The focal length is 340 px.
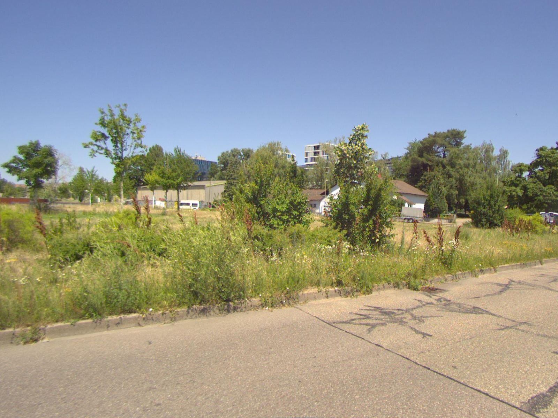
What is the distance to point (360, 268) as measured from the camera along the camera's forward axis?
6680 millimetres

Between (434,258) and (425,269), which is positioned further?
(434,258)

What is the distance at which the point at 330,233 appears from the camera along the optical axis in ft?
30.5

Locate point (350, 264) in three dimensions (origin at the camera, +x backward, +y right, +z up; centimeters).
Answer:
(-747, 158, -118)

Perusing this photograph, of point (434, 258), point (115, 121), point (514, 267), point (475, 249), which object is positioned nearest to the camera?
point (434, 258)

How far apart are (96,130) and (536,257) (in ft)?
61.5

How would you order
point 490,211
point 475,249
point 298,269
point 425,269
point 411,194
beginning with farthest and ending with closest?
1. point 411,194
2. point 490,211
3. point 475,249
4. point 425,269
5. point 298,269

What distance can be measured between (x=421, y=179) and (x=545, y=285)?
74114mm

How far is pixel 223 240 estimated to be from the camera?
5.20 m

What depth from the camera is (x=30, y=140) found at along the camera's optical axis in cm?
2876

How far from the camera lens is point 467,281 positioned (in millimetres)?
7684

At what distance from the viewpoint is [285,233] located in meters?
9.04

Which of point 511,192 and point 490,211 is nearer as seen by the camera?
point 490,211

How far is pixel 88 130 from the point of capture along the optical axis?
16857 mm

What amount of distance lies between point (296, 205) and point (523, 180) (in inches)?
1580

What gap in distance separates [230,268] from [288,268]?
166 cm

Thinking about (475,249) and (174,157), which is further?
(174,157)

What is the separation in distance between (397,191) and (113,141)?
52.5m

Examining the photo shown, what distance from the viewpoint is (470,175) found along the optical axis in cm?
6697

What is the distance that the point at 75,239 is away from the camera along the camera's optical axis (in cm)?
688

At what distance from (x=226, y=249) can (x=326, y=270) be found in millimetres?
2437

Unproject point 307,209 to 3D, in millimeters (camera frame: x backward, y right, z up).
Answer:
(-10686, 917, -11)

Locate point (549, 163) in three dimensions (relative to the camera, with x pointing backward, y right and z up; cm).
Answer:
(-3796, 3159, 507)
